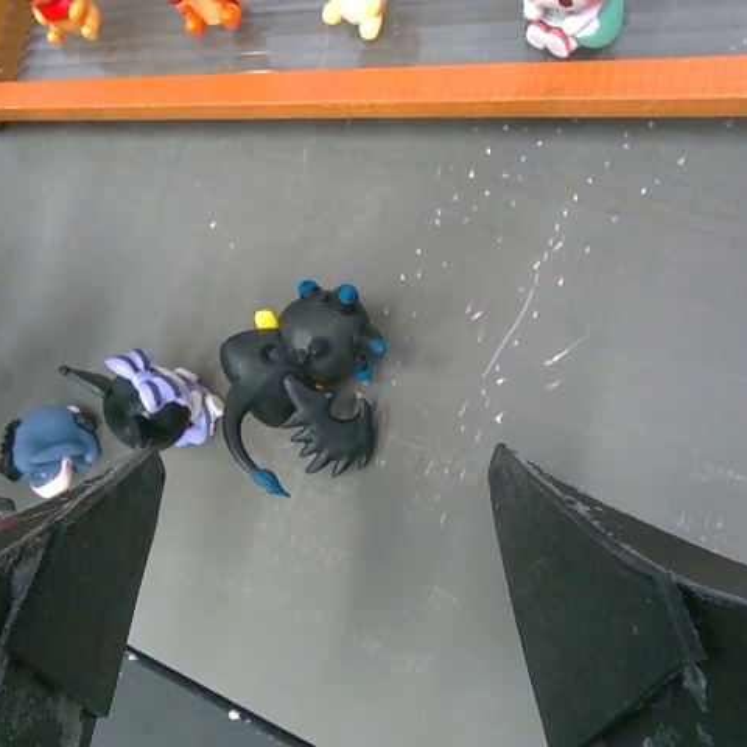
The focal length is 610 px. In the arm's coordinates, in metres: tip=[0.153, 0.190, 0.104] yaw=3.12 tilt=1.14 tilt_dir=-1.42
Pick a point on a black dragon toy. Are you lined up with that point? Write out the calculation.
Black dragon toy: pixel (312, 375)
Going straight down, the gripper lands at: (413, 485)
Error right in the image ≈ -0.033 m
Error up in the image ≈ 0.039 m
Image right, in the arm's axes = (cos(yaw), sin(yaw)) = (cos(3.12), sin(3.12)) = (-1.000, 0.022)
Image up, in the arm's axes = (-sin(yaw), cos(yaw)) = (-0.022, -1.000)
Move = error right × image right + error up × image up = -0.033 × (-1.000, 0.022) + 0.039 × (-0.022, -1.000) = (0.032, -0.040) m
New position = tip + move = (0.153, 0.190) + (0.032, -0.040) = (0.185, 0.150) m
Length of the move = √(0.032² + (-0.040)²) = 0.051 m
Lined up (within 0.02 m)? 0.051 ≥ 0.02, so no
